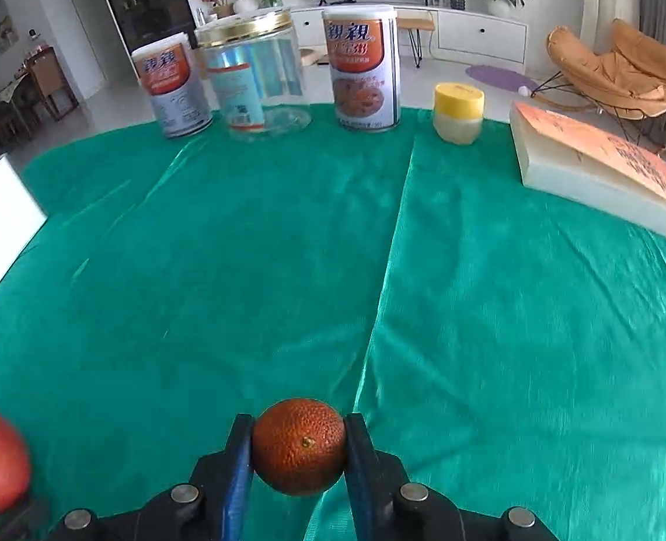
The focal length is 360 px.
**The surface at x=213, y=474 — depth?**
2.8 in

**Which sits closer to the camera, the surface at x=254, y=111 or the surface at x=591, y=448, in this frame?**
the surface at x=591, y=448

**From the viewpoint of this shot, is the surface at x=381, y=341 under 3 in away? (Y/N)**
N

